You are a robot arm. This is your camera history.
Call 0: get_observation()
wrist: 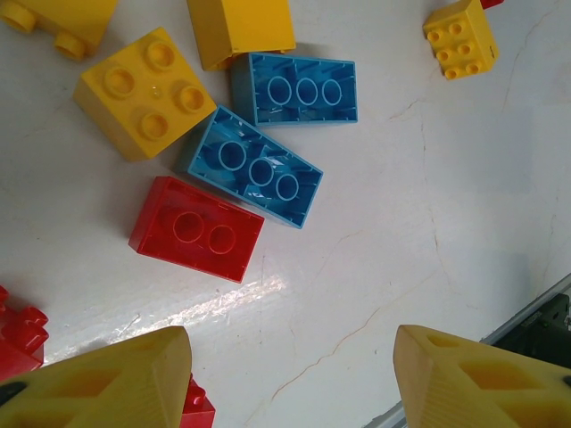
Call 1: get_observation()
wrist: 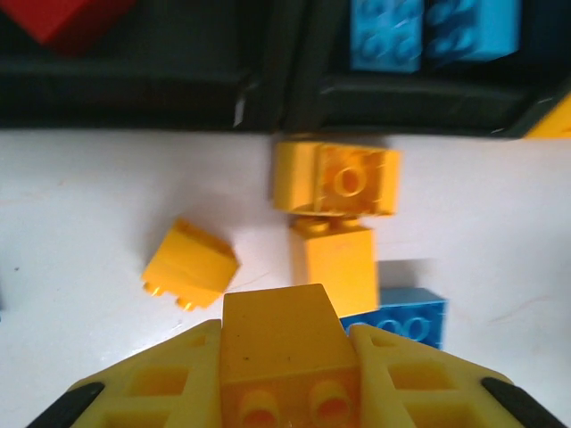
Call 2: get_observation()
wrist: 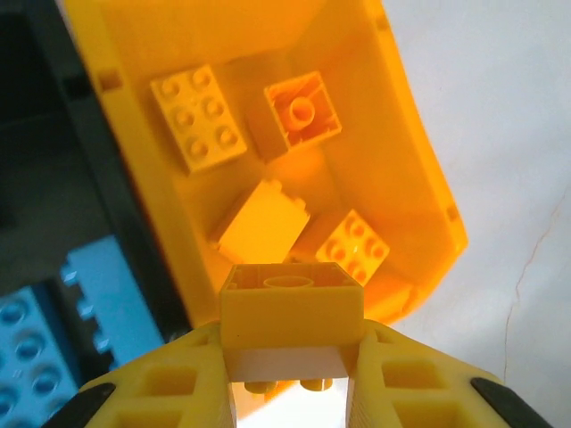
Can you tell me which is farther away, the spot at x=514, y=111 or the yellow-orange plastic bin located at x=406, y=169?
spot at x=514, y=111
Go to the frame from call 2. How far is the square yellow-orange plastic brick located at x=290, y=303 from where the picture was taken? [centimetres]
7.7
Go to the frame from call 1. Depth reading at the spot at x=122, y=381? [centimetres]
6.5
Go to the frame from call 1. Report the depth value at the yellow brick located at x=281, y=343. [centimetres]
7.9
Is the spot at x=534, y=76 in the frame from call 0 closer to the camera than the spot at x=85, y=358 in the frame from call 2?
no
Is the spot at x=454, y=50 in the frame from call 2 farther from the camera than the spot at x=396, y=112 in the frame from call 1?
yes
